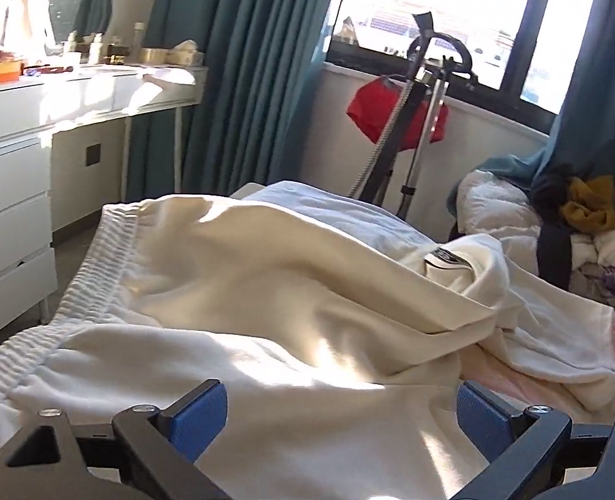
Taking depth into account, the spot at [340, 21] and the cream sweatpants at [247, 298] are 161.6 cm apart.
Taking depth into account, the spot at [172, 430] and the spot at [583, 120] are 165.6 cm apart.
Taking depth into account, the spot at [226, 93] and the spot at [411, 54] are 77.5 cm apart.
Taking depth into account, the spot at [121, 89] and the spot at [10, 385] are 121.6 cm apart.
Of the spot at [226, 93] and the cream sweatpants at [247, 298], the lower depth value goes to the cream sweatpants at [247, 298].
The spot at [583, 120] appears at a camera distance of 127.3 cm.
